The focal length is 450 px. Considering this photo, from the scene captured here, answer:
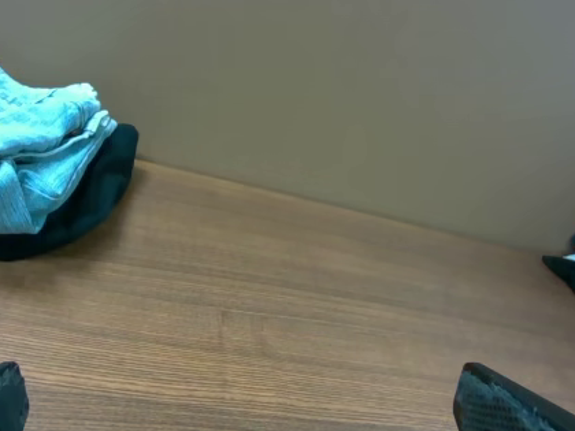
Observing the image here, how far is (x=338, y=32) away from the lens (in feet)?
1.81

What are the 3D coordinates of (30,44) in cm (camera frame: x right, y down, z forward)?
(-29.9, -20.0, 49.4)

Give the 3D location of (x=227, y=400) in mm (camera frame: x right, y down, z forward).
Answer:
(-42, 129, 303)

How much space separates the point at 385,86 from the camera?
23.71 inches

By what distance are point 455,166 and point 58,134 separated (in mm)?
549

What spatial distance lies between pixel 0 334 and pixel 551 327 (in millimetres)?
604

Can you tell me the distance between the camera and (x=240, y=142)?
0.61m

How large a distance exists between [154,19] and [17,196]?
0.31 meters

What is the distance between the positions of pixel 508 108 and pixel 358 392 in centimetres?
48.6

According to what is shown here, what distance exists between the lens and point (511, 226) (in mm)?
778

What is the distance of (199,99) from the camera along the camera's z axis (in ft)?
1.85

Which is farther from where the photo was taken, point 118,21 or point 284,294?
point 118,21

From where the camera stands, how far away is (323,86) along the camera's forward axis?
1.924 ft

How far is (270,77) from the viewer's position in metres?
0.57

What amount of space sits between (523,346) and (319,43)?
423mm

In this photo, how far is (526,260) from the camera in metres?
0.77

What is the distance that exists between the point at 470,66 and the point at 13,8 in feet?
1.84

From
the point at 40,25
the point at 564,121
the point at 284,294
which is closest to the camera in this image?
the point at 284,294

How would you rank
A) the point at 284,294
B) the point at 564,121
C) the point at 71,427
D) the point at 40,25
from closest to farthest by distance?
the point at 71,427 → the point at 284,294 → the point at 40,25 → the point at 564,121

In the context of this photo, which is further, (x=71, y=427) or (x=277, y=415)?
(x=277, y=415)

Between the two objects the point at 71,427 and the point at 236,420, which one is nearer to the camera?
the point at 71,427

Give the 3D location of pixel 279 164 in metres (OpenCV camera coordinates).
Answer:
(-0.012, -0.072, 0.636)

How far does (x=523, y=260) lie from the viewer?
0.76 metres
